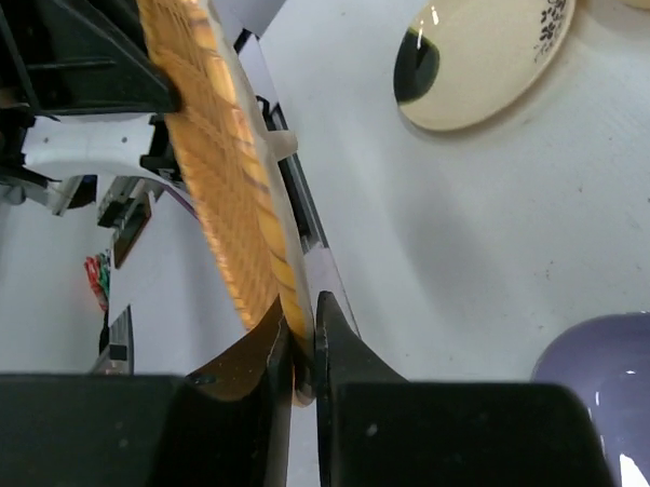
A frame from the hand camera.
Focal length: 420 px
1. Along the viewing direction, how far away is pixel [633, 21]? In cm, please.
26.2 centimeters
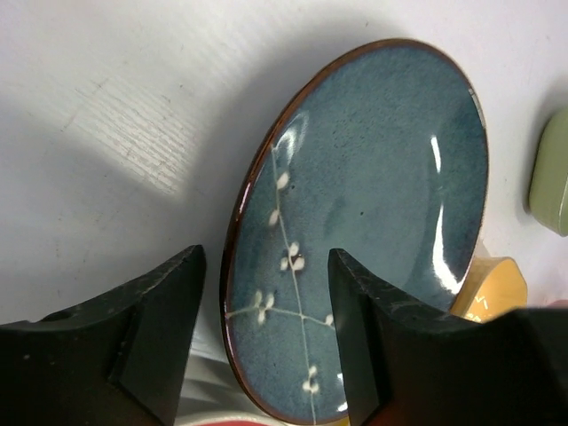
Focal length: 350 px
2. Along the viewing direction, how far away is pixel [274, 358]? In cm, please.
17.3 centimeters
